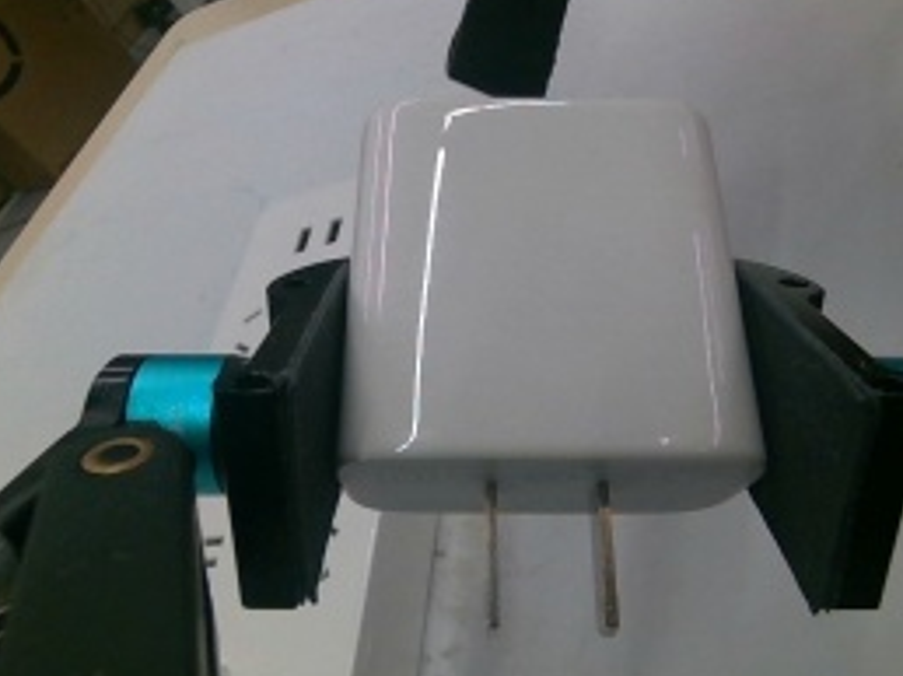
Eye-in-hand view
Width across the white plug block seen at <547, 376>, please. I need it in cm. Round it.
About 5cm.

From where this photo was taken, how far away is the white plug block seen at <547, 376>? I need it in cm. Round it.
About 9cm.

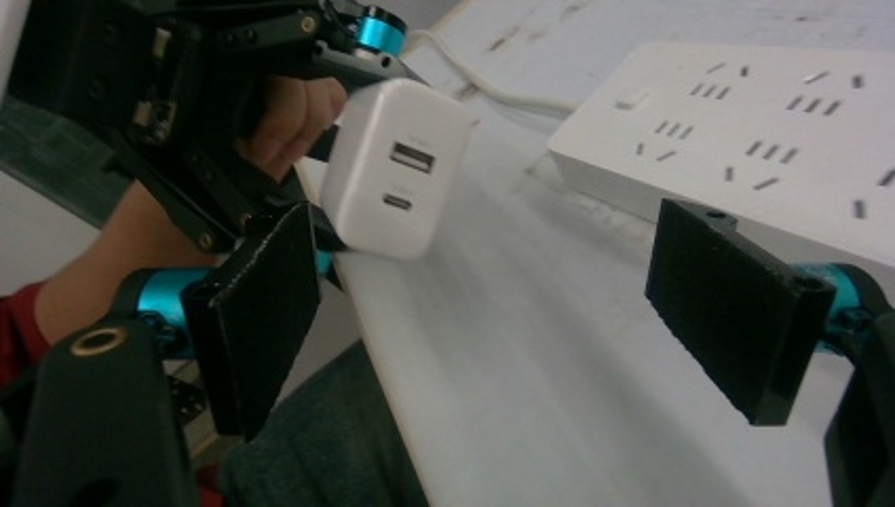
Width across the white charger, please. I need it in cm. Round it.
About 4cm.

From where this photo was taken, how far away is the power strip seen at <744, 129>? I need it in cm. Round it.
About 18cm.

